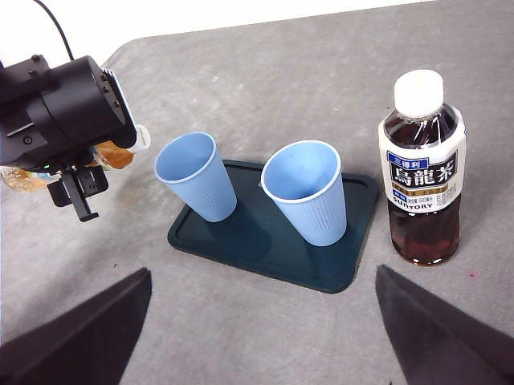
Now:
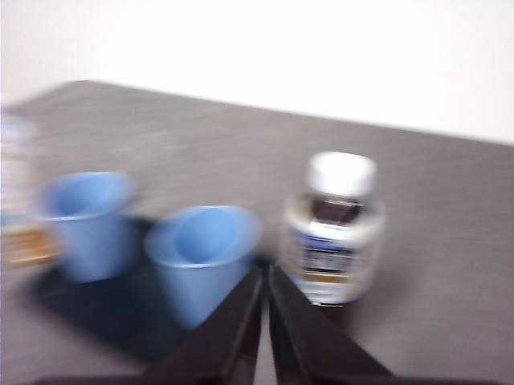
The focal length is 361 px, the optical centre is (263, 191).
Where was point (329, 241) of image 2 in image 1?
[421, 159]
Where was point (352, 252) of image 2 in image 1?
[441, 165]
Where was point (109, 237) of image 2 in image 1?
[214, 188]
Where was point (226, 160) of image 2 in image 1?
[292, 85]
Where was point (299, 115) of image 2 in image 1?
[359, 11]
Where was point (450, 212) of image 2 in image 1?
out of view
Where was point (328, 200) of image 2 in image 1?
[411, 122]
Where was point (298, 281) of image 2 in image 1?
[393, 198]
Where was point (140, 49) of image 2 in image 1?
out of view
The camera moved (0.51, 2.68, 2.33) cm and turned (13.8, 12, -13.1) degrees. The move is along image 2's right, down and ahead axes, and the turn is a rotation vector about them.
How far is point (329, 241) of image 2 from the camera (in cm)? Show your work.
Same point in image 1: (421, 159)
Lens distortion: small
With the camera's turn undone = (421, 159) rotated by (-13.8, -12, 13.1) degrees = (333, 272)
Parallax in y = 272 - 241 = 31 px
Pixels from centre = 272 - 191 = 81 px
Depth = (focal length * move down - pixels from centre * move ahead) / parallax = (361 * 2.68 - 81 * 2.33) / 31 = (967.48 - 188.73) / 31 = 778.75 / 31 = 25.1 cm
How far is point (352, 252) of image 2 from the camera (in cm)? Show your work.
Same point in image 1: (441, 165)
Lens distortion: small
With the camera's turn undone = (441, 165) rotated by (-13.8, -12, 13.1) degrees = (349, 282)
Parallax in y = 282 - 252 = 30 px
Pixels from centre = 282 - 191 = 91 px
Depth = (focal length * move down - pixels from centre * move ahead) / parallax = (361 * 2.68 - 91 * 2.33) / 30 = (967.48 - 212.03) / 30 = 755.45 / 30 = 25.2 cm
